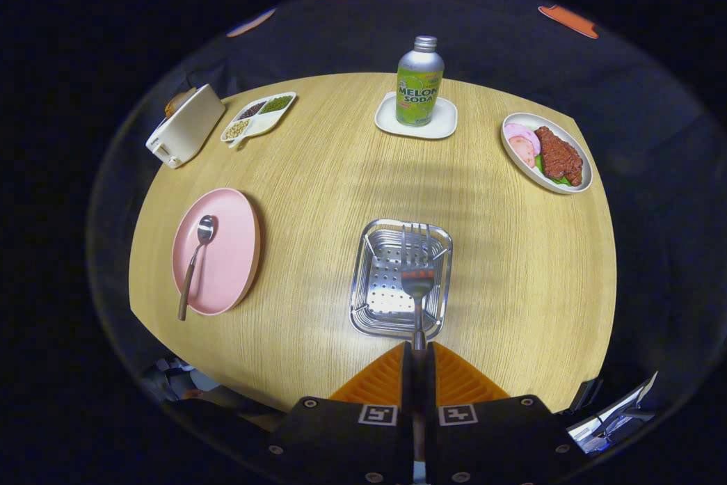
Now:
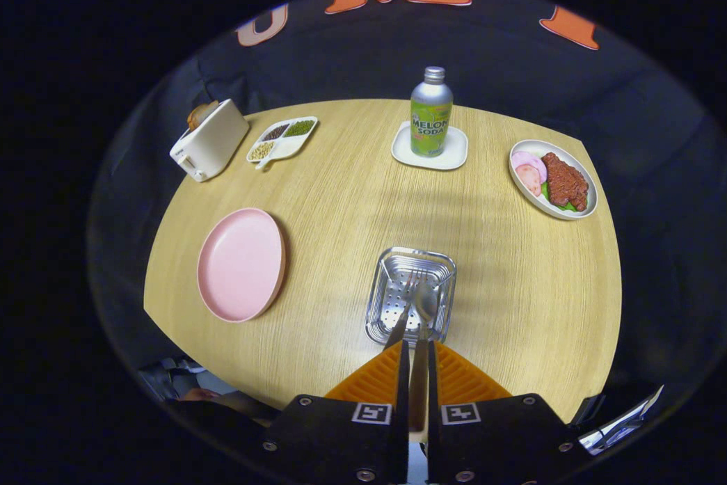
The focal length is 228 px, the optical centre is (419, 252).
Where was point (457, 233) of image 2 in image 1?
[447, 205]
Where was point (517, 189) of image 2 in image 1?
[510, 160]
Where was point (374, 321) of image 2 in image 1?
[360, 306]
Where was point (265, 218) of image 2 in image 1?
[238, 197]
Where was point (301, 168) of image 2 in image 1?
[277, 142]
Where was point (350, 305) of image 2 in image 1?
[333, 287]
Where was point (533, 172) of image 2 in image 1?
[527, 144]
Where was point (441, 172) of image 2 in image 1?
[429, 141]
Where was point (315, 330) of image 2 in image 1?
[296, 318]
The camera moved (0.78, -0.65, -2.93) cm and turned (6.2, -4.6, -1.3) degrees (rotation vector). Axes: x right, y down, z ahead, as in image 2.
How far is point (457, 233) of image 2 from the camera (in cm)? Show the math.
In image 1: (447, 205)
Lens distortion: too large to triangulate
Depth by eye ≈ 33.1 cm
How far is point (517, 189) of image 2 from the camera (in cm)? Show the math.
In image 1: (510, 160)
Lens distortion: too large to triangulate
Depth by eye ≈ 36.1 cm
